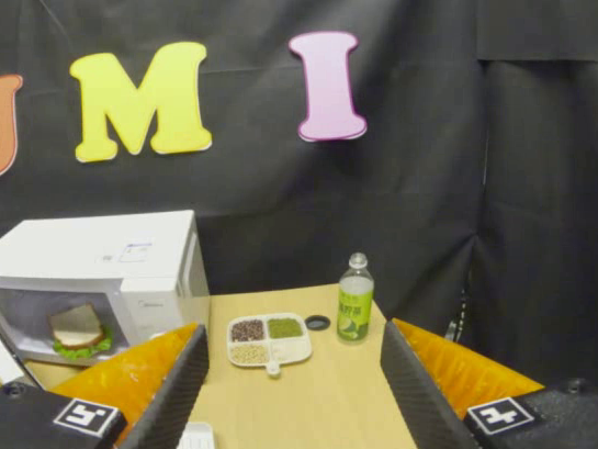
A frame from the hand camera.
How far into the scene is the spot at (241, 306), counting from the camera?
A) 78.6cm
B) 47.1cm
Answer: A
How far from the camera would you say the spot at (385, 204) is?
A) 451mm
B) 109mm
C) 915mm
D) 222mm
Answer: C
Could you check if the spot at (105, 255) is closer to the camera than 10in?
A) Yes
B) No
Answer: B
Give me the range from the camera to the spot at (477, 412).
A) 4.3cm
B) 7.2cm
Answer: B
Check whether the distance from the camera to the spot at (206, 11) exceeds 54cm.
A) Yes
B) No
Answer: A
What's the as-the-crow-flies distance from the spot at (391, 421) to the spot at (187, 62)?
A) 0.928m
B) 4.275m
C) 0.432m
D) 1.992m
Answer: A
